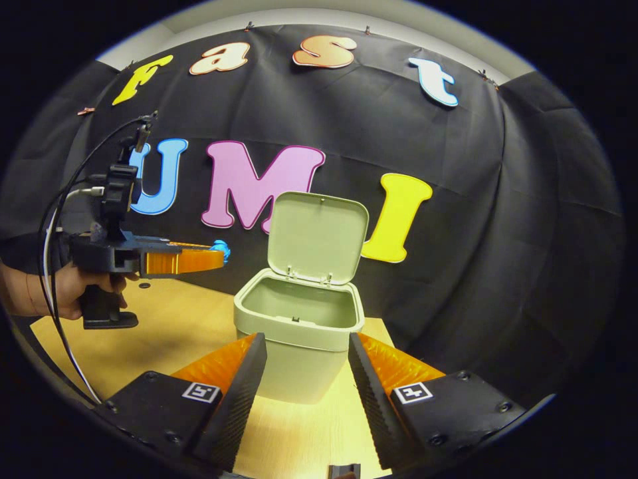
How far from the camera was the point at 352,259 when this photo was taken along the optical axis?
42.9 cm

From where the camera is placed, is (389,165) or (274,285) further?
(389,165)

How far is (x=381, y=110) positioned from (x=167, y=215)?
30.72 inches

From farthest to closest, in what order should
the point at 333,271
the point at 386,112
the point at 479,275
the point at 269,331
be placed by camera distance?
1. the point at 479,275
2. the point at 386,112
3. the point at 333,271
4. the point at 269,331

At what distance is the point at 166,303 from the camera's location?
0.588 metres

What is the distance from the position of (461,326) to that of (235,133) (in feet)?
3.297

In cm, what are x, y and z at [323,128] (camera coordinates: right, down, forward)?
(1.7, -34.0, 50.8)

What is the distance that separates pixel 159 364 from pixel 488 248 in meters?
1.047

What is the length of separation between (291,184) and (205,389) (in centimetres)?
55.2

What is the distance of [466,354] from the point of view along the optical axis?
1.646 feet

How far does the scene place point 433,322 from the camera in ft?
2.229

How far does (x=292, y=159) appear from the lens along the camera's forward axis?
0.533 metres

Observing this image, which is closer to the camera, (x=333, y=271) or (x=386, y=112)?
(x=333, y=271)

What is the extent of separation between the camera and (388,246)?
2.002 ft

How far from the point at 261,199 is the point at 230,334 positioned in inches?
18.04

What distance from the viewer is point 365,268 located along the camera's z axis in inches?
25.60

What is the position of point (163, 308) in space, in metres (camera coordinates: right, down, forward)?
(-0.538, 0.267, 0.556)

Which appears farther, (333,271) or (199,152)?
(199,152)

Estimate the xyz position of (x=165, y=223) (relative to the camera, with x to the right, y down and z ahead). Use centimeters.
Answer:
(-53.8, -6.8, 60.7)

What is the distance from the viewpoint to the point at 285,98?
482mm

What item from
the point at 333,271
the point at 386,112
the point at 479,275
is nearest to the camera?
the point at 333,271

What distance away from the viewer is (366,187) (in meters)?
0.553

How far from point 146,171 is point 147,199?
10.9cm
